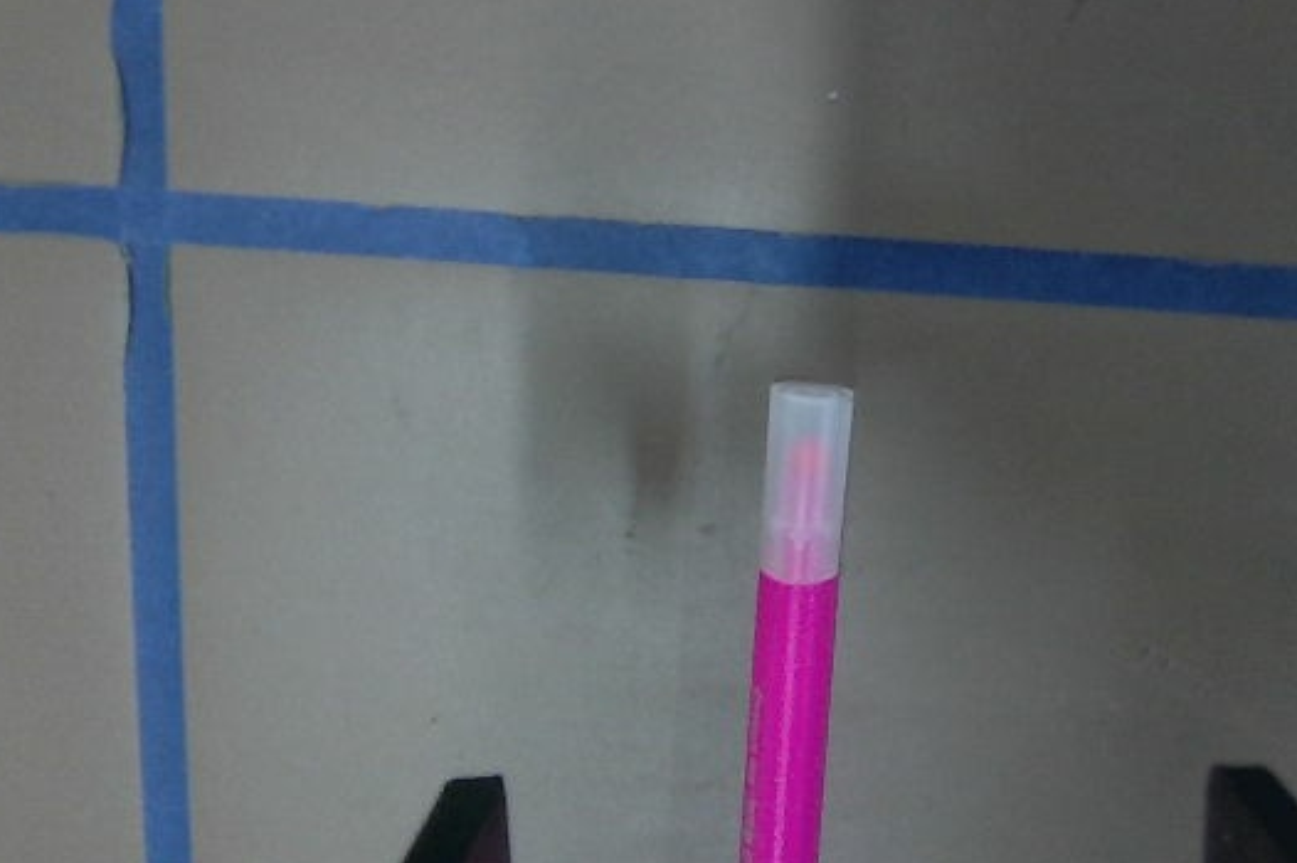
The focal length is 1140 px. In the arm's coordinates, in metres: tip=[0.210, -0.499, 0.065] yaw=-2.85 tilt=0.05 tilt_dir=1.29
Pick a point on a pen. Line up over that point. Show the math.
Pen: at (792, 728)
Going straight down, the gripper lands at: (837, 637)
Error right in the picture ≈ -0.009 m
Error up in the picture ≈ -0.017 m
Picture right, in the arm's axes = (cos(yaw), sin(yaw)) = (cos(-2.85), sin(-2.85)) = (-0.958, -0.287)
Picture up, in the arm's axes = (-sin(yaw), cos(yaw)) = (0.287, -0.958)
Move = error right · picture right + error up · picture up = -0.009 · (-0.958, -0.287) + (-0.017) · (0.287, -0.958) = (0.004, 0.019) m
New position = tip + move = (0.210, -0.499) + (0.004, 0.019) = (0.214, -0.480) m
Length of the move = √(0.004² + 0.019²) = 0.019 m
Lined up before moving (within 0.02 m)? 0.019 < 0.02, so yes
